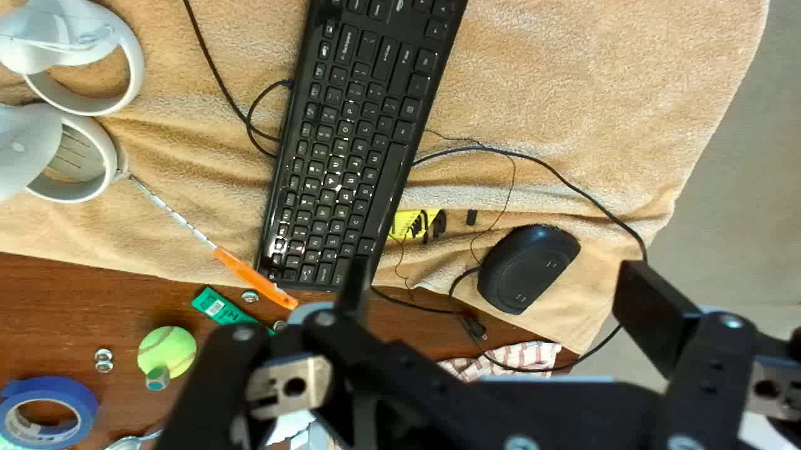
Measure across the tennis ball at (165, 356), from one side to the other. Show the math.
True size ≈ 6.2 cm
Opposite edges: (148, 334), (180, 374)
Apparent size = √((180 - 148)² + (374 - 334)²) = 51 px
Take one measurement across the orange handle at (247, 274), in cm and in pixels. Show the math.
True size ≈ 10.4 cm
Opposite edges: (214, 250), (295, 308)
Apparent size = √((295 - 214)² + (308 - 250)²) = 100 px
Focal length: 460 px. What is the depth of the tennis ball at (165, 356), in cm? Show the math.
Depth = focal length × true size / apparent size = 460 × 6.2 / 51 = 55.9 cm
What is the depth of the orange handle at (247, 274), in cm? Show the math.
Depth = focal length × true size / apparent size = 460 × 10.4 / 100 = 47.8 cm
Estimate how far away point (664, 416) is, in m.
0.075
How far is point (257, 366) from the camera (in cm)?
10.1
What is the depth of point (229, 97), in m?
0.442
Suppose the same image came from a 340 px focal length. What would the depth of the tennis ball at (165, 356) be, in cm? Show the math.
Depth = focal length × true size / apparent size = 340 × 6.2 / 51 = 41.3 cm
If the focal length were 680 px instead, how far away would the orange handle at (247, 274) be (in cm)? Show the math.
Depth = focal length × true size / apparent size = 680 × 10.4 / 100 = 70.7 cm
